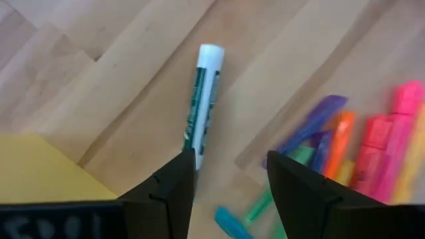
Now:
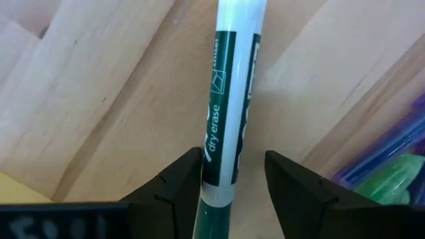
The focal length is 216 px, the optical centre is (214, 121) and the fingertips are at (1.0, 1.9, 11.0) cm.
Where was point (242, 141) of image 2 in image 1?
[207, 128]
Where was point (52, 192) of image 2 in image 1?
[78, 158]
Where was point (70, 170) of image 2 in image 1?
[94, 145]
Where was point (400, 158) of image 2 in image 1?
[298, 148]
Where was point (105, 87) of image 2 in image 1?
[127, 93]
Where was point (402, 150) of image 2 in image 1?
[299, 143]
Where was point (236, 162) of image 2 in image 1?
[202, 141]
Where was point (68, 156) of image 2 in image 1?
[94, 135]
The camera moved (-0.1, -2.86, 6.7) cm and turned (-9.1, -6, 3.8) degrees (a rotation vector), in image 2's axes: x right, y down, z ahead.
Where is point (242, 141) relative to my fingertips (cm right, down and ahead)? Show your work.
In image 1: (207, 128)
Lens distortion: small
Corrected for the turn = (207, 128) rotated by (9.1, 6, -3.8) degrees = (229, 93)
Disparity in y = 93 − 141 = -48 px
Pixels from centre = 93 − 121 = -28 px
Depth = (focal length × move down − pixels from centre × move ahead) ÷ disparity = (216 × (-2.86) − (-28) × 6.7) ÷ (-48) = (-617.76 − (-187.6)) ÷ (-48) = -430.16 ÷ (-48) = 9.0 cm
Right of the camera = (x − centre x) × depth ÷ focal length = (242 − 214) × 9.0 ÷ 216 = 1.2 cm
Down from the camera = (y − centre y) × depth ÷ focal length = (141 − 121) × 9.0 ÷ 216 = 0.8 cm
Offset = (right, down, depth) − fingertips = (1.2, 0.8, 9.0) − (1.0, 1.9, 11.0) = (0.2, -1.1, -2.0) cm
Between the fingers? maybe
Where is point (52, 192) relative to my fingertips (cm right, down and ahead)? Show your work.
In image 1: (78, 158)
Lens distortion: small
Corrected for the turn = (78, 158) rotated by (9.1, 6, -3.8) degrees = (111, 130)
Disparity in y = 130 − 192 = -62 px
Pixels from centre = 130 − 121 = 9 px
Depth = (focal length × move down − pixels from centre × move ahead) ÷ disparity = (216 × (-2.86) − 9 × 6.7) ÷ (-62) = (-617.76 − 60.3) ÷ (-62) = -678.06 ÷ (-62) = 10.9 cm
Right of the camera = (x − centre x) × depth ÷ focal length = (52 − 214) × 10.9 ÷ 216 = -8.2 cm
Down from the camera = (y − centre y) × depth ÷ focal length = (192 − 121) × 10.9 ÷ 216 = 3.6 cm
Offset = (right, down, depth) − fingertips = (-8.2, 3.6, 10.9) − (1.0, 1.9, 11.0) = (-9.2, 1.7, -0.1) cm
Between the fingers? no
